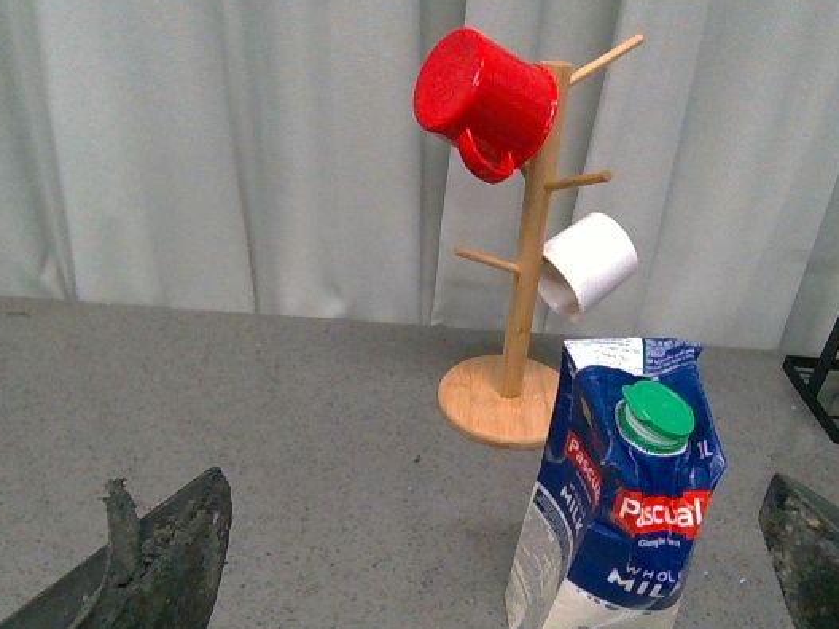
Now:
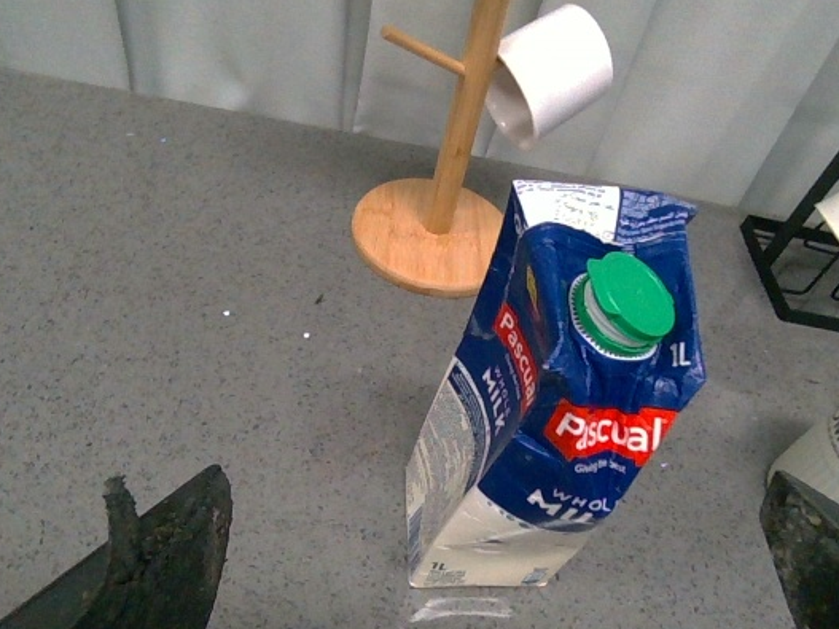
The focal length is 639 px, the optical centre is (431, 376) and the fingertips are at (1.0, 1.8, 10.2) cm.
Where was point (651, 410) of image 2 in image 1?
[691, 492]
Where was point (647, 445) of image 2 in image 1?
[692, 520]
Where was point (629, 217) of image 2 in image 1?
[652, 357]
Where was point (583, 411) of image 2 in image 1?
[636, 495]
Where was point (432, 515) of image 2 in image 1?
[532, 622]
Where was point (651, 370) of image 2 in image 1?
[686, 463]
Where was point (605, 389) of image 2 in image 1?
[652, 480]
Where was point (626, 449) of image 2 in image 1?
[678, 527]
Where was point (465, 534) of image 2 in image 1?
[562, 625]
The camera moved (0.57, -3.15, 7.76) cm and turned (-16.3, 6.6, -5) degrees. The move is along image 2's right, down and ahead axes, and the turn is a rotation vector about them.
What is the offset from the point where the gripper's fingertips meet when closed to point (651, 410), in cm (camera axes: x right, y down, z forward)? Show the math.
Same point in image 1: (691, 492)
Lens distortion: small
Without the rotation = (691, 492) rotated by (16.3, -6.6, 5) degrees = (603, 326)
Shift in y = 326 - 410 = -84 px
Pixels from centre = 326 - 376 = -50 px
Depth = (focal length × move down - pixels from centre × move ahead) / shift = (639 × (-3.15) - (-50) × 7.76) / (-84) = (-2012.85 - (-388)) / (-84) = -1624.85 / (-84) = 19.3 cm
Right of the camera = (x - centre x) × depth / focal length = (651 - 431) × 19.3 / 639 = 6.6 cm
Down from the camera = (y - centre y) × depth / focal length = (410 - 376) × 19.3 / 639 = 1.0 cm
Offset = (right, down, depth) - fingertips = (6.6, 1.0, 19.3) - (1.0, 1.8, 10.2) = (5.6, -0.8, 9.1) cm
Is that point where the fingertips would close? no
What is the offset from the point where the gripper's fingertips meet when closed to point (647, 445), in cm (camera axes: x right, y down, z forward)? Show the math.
Same point in image 1: (692, 520)
Lens distortion: small
Without the rotation = (692, 520) rotated by (16.3, -6.6, 5) degrees = (599, 352)
Shift in y = 352 - 445 = -93 px
Pixels from centre = 352 - 376 = -24 px
Depth = (focal length × move down - pixels from centre × move ahead) / shift = (639 × (-3.15) - (-24) × 7.76) / (-93) = (-2012.85 - (-186.24)) / (-93) = -1826.61 / (-93) = 19.6 cm
Right of the camera = (x - centre x) × depth / focal length = (647 - 431) × 19.6 / 639 = 6.6 cm
Down from the camera = (y - centre y) × depth / focal length = (445 - 376) × 19.6 / 639 = 2.1 cm
Offset = (right, down, depth) - fingertips = (6.6, 2.1, 19.6) - (1.0, 1.8, 10.2) = (5.6, 0.3, 9.4) cm
Is that point where the fingertips would close? no
